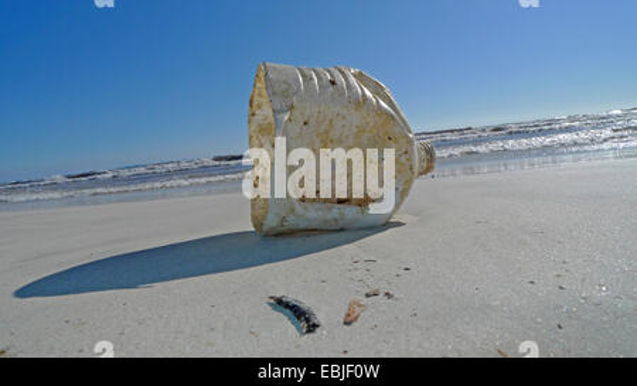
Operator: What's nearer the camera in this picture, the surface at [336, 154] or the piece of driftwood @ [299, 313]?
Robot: the piece of driftwood @ [299, 313]
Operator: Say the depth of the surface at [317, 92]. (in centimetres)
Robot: 43.8 centimetres
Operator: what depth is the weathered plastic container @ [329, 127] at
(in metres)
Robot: 0.449 metres
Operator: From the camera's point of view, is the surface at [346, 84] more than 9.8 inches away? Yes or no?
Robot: yes
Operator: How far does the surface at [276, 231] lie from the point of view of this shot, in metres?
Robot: 0.460 metres
